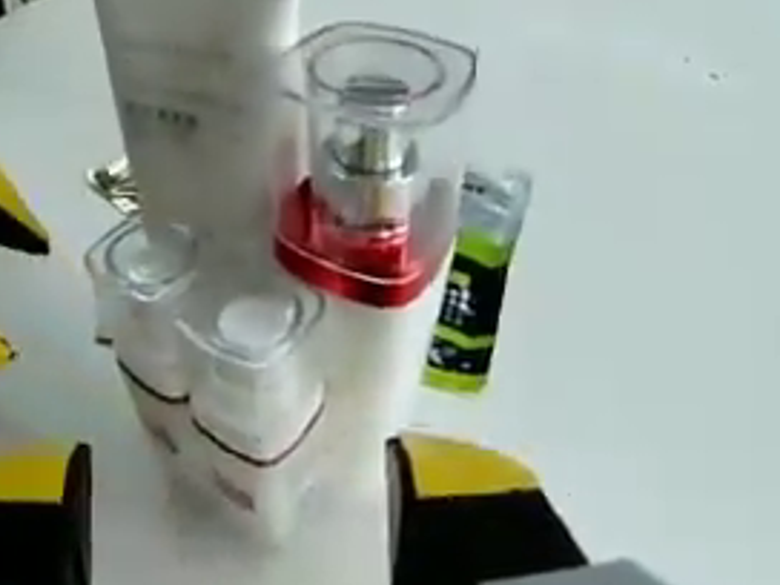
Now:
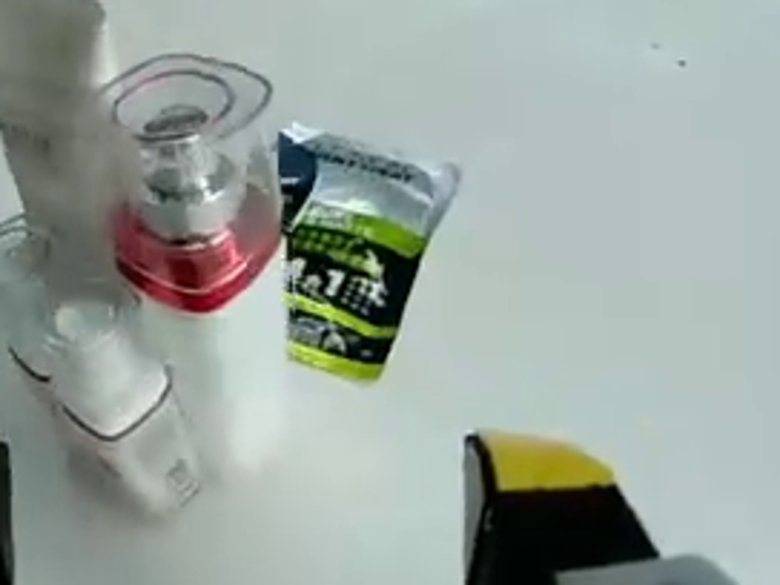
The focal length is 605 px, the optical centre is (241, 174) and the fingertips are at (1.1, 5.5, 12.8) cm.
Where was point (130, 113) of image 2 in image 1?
[327, 77]
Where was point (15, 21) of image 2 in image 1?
out of view
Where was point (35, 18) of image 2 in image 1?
out of view
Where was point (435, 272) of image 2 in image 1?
[521, 281]
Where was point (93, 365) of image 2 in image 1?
[264, 377]
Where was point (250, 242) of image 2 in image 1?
[434, 231]
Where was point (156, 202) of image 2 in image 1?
[351, 181]
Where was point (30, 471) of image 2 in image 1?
[118, 507]
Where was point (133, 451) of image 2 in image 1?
[284, 476]
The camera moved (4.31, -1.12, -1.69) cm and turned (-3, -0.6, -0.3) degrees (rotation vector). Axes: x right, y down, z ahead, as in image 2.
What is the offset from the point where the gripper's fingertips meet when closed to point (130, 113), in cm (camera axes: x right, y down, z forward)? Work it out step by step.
In image 1: (327, 77)
Lens distortion: small
Corrected for the turn = (327, 77) rotated by (3, 0.6, 0.3) degrees = (335, 45)
Disparity in x = 335 - 130 = 205 px
Pixels from centre = 335 - 241 = 94 px
Depth = (focal length * move right - pixels from centre * move ahead) / disparity = (605 * 4.31 - 94 * (-1.69)) / 205 = (2607.55 - (-158.86)) / 205 = 2766.41 / 205 = 13.5 cm
Right of the camera = (x - centre x) * depth / focal length = (130 - 241) * 13.5 / 605 = -2.5 cm
Down from the camera = (y - centre y) * depth / focal length = (113 - 174) * 13.5 / 605 = -1.4 cm
Offset = (right, down, depth) - fingertips = (-2.5, -1.4, 13.5) - (1.1, 5.5, 12.8) = (-3.6, -6.9, 0.7) cm
If I closed now, would that point be between the fingertips? no
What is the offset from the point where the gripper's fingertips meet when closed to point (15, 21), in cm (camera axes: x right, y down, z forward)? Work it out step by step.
In image 1: out of view, so can't triangulate
Estimated depth: about 14.3 cm
Right of the camera: about -5.7 cm
Down from the camera: about -3.9 cm
Offset = (right, down, depth) - fingertips = (-5.7, -3.9, 14.3) - (1.1, 5.5, 12.8) = (-6.8, -9.4, 1.5) cm
If I closed now, would that point be between the fingertips? no
